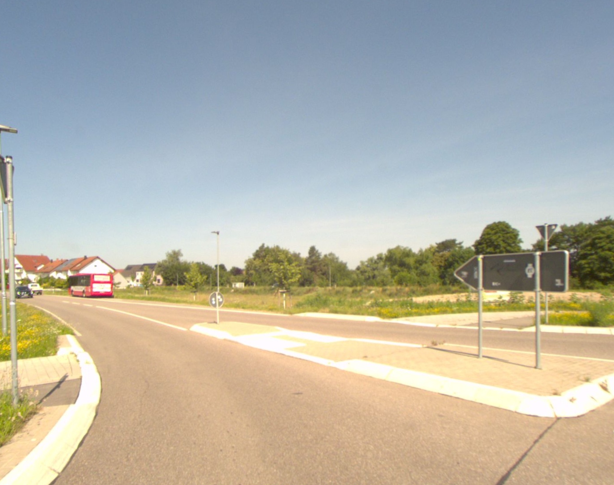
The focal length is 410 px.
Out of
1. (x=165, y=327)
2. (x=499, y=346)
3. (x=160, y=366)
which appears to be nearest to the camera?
(x=160, y=366)

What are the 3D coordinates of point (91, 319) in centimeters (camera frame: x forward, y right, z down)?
(2047, -1162, 410)

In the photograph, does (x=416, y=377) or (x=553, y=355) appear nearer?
(x=416, y=377)

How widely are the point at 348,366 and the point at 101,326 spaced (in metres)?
13.5

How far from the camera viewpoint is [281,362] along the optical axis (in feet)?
29.2

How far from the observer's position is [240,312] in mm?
22062

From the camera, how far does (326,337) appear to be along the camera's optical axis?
523 inches

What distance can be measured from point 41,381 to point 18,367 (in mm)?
1810

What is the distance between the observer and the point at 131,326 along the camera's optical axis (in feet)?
54.5

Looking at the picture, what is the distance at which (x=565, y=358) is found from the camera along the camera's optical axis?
372 inches

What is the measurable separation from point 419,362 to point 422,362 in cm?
6

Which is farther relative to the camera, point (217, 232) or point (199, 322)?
point (217, 232)

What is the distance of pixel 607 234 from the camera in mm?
70226

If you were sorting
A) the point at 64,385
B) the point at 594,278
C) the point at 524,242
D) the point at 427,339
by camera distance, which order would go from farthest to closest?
1. the point at 524,242
2. the point at 594,278
3. the point at 427,339
4. the point at 64,385

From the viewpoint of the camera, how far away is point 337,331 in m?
14.7

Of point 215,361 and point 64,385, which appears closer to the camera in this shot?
point 64,385

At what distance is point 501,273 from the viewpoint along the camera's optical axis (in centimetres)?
691

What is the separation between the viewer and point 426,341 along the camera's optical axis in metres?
12.1

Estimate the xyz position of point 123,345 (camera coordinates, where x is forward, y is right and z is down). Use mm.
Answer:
(11803, -5719, 3147)

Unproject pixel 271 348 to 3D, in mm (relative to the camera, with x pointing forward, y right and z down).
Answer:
(10251, -981, 2759)

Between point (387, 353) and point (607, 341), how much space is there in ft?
19.6

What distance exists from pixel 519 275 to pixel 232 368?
216 inches

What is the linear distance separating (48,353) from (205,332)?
4.91 metres
